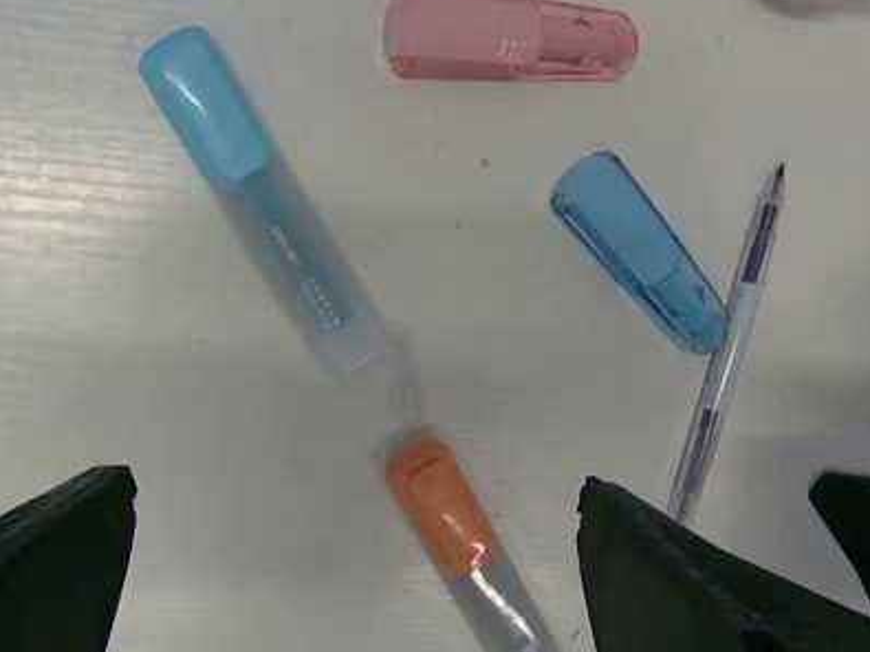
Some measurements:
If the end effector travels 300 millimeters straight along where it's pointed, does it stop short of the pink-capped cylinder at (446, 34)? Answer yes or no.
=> no
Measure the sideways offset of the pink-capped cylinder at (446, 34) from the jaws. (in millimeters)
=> 23 millimeters right
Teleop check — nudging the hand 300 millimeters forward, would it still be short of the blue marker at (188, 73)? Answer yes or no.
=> no
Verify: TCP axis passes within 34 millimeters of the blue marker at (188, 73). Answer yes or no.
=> no
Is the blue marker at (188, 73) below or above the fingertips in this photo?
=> above
